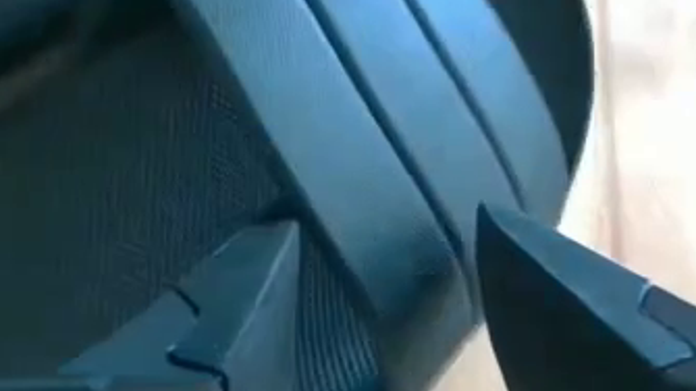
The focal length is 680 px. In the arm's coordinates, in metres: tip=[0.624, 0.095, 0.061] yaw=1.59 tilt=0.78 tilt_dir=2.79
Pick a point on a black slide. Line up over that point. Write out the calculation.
Black slide: pixel (366, 159)
Going straight down, the gripper lands at: (409, 234)
Offset right in the image ~ -0.008 m
Offset up in the image ~ 0.011 m
Image right, in the arm's axes = (cos(yaw), sin(yaw)) = (cos(1.59), sin(1.59)) = (-0.019, 1.000)
Image up, in the arm's axes = (-sin(yaw), cos(yaw)) = (-1.000, -0.019)
Move = offset right * image right + offset up * image up = -0.008 * (-0.019, 1.000) + 0.011 * (-1.000, -0.019) = (-0.011, -0.008) m
New position = tip + move = (0.624, 0.095) + (-0.011, -0.008) = (0.613, 0.087) m
Length of the move = sqrt((-0.011)**2 + (-0.008)**2) = 0.014 m
Already lined up (within 0.02 m)? 0.014 < 0.02, so yes
